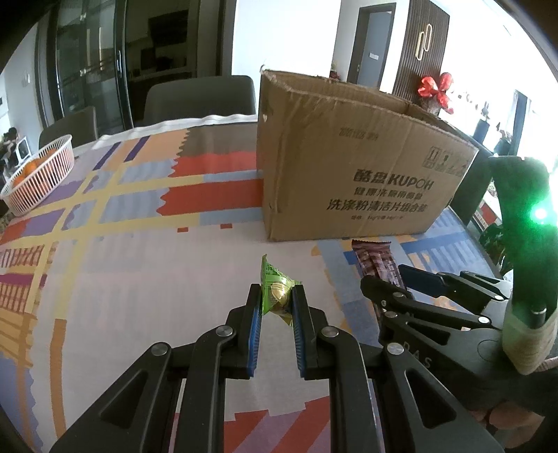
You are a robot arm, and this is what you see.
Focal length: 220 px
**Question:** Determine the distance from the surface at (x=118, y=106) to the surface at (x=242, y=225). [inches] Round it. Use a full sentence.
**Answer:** distance from the surface at (x=118, y=106) to the surface at (x=242, y=225) is roughly 61in

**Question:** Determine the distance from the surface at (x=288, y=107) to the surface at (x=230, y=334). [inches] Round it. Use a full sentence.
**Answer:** distance from the surface at (x=288, y=107) to the surface at (x=230, y=334) is roughly 5in

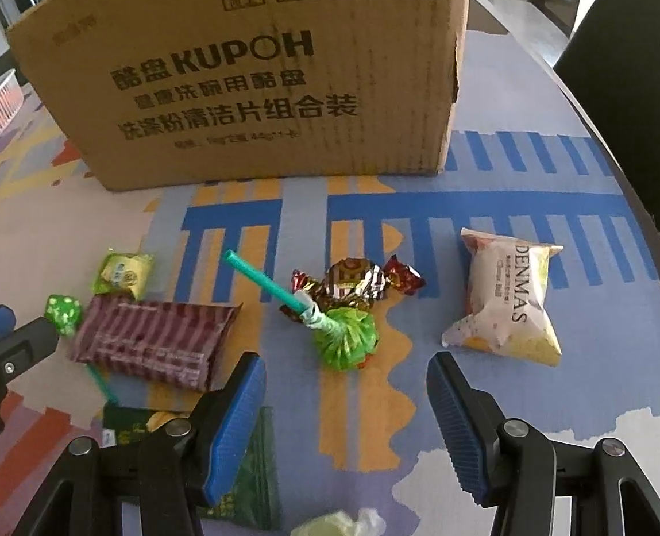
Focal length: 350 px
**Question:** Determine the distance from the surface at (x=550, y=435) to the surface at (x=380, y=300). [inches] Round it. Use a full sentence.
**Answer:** distance from the surface at (x=550, y=435) to the surface at (x=380, y=300) is roughly 4in

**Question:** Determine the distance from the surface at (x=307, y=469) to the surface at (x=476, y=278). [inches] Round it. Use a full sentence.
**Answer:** distance from the surface at (x=307, y=469) to the surface at (x=476, y=278) is roughly 4in

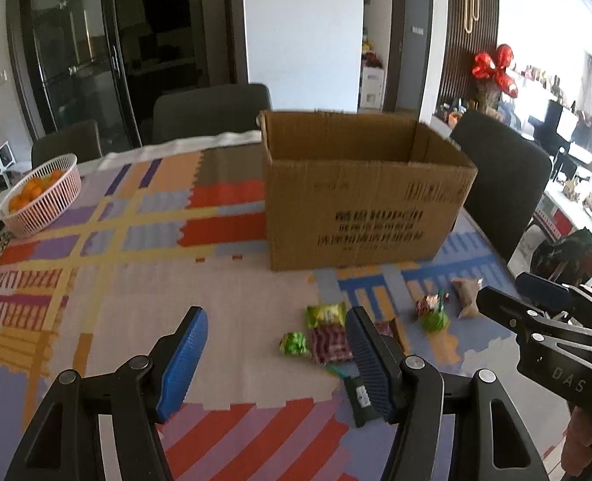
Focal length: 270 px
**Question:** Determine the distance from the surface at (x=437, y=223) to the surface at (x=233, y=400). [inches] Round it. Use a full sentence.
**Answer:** distance from the surface at (x=437, y=223) to the surface at (x=233, y=400) is roughly 11in

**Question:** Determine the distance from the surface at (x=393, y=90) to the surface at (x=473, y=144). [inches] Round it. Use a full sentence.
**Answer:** distance from the surface at (x=393, y=90) to the surface at (x=473, y=144) is roughly 117in

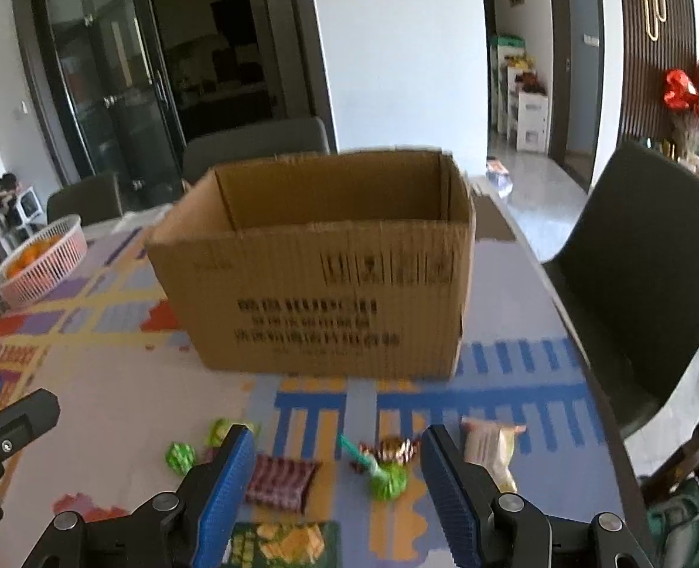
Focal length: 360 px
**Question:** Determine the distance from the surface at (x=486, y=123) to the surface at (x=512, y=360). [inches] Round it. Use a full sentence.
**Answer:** distance from the surface at (x=486, y=123) to the surface at (x=512, y=360) is roughly 49in

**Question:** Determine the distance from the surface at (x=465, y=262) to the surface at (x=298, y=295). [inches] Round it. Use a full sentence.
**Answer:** distance from the surface at (x=465, y=262) to the surface at (x=298, y=295) is roughly 4in

